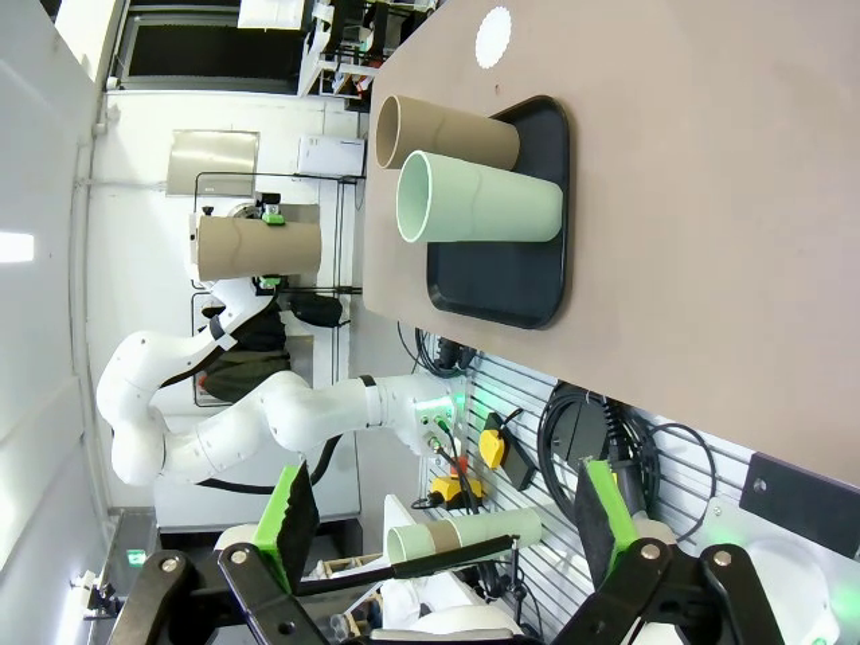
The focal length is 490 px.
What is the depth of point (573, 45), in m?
0.448
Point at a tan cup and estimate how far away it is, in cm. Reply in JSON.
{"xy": [410, 124], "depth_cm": 48.0}
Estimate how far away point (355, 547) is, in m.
4.685
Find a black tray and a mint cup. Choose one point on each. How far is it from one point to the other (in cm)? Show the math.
Black tray: at (508, 282), depth ≈ 58.9 cm
Mint cup: at (452, 200), depth ≈ 41.9 cm
Difference in the image plane ≈ 9.3 cm
Depth difference = 58.9 − 41.9 = 17.0 cm
Straight-line distance = √(difference in the image plane² + depth difference²) = √(9.3² + 17.0²) = 19.4 cm
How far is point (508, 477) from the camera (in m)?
0.850
